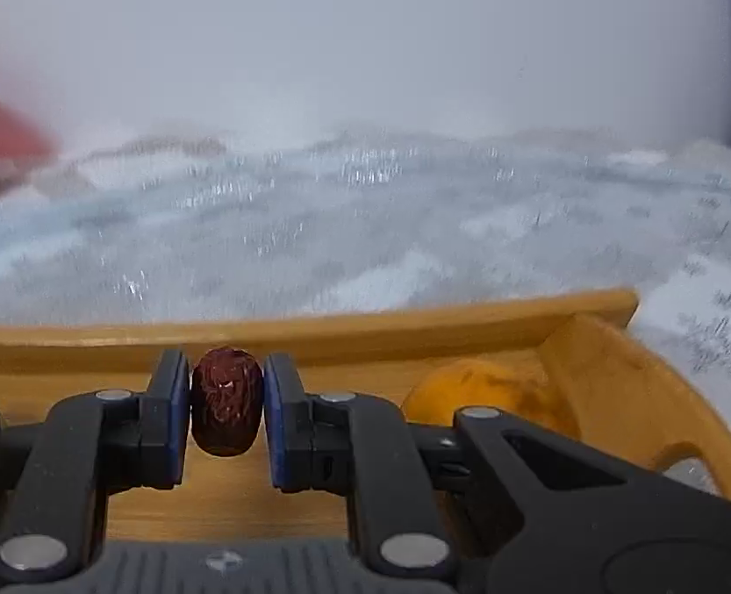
Prompt: Checking: how far is the spot at (x=48, y=528) from my camera right now, in inches? Leave out the unit.
Response: 2.3

Prompt: How far does the camera sit from the spot at (x=206, y=9), in inches? Leave out the unit.
Response: 20.5

Prompt: Measured from the camera, is the spot at (x=711, y=178) farther than the spot at (x=304, y=7)?
Response: No

